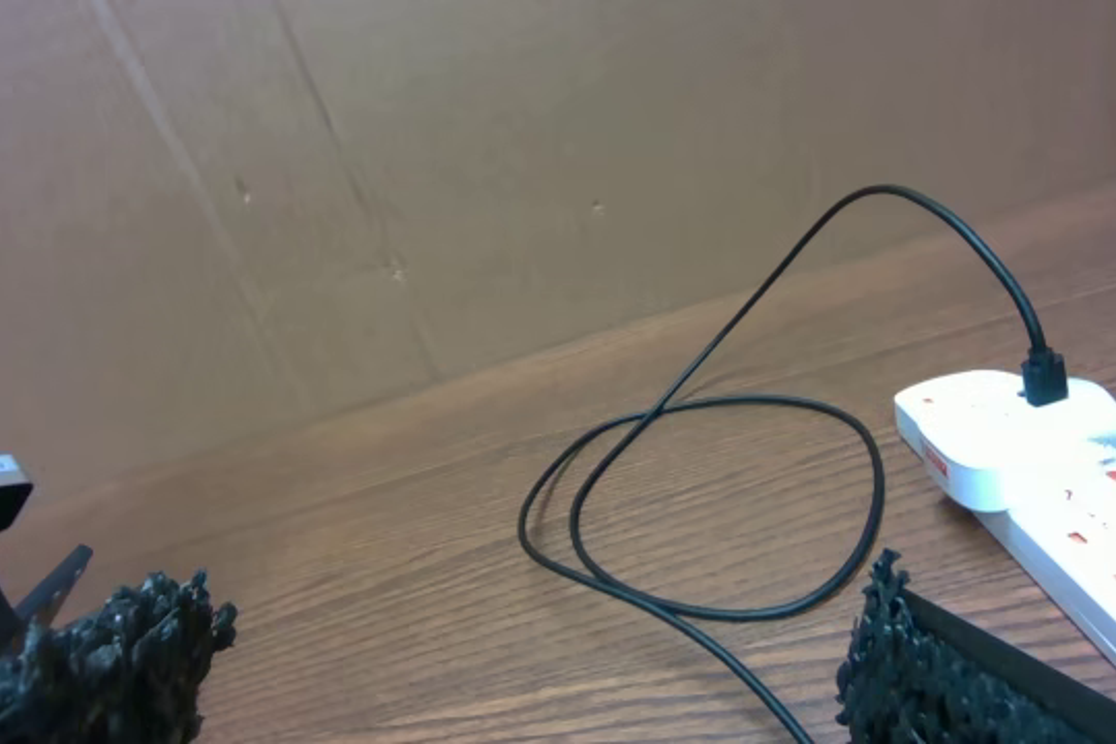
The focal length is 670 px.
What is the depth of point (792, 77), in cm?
53.2
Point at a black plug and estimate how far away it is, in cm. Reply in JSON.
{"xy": [1044, 368], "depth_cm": 26.8}
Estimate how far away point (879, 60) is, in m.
0.524
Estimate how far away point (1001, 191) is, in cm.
56.3
